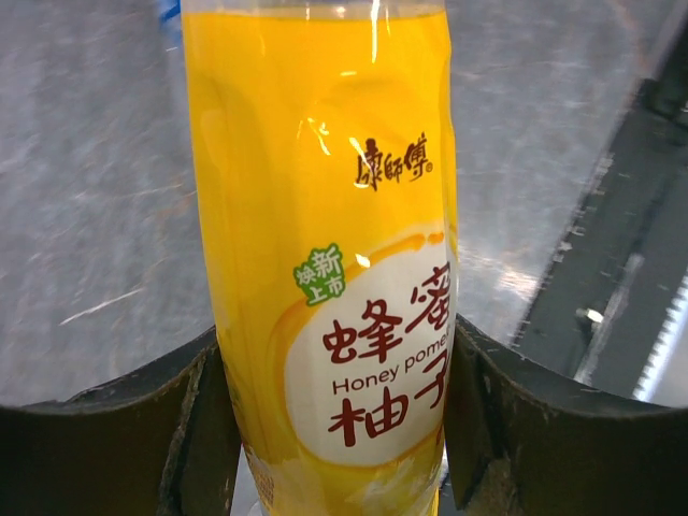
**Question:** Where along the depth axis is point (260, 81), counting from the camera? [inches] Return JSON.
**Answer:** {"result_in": 2.4}

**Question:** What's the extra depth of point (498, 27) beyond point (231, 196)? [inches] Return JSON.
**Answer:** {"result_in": 11.8}

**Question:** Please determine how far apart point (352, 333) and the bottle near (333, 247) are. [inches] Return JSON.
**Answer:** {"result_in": 0.6}

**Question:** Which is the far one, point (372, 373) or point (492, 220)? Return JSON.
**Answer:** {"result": "point (492, 220)"}

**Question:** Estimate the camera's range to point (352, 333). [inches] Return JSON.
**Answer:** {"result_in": 2.9}

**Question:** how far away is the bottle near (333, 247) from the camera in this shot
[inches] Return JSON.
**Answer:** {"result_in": 2.7}

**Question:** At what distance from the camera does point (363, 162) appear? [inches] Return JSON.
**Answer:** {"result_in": 2.6}

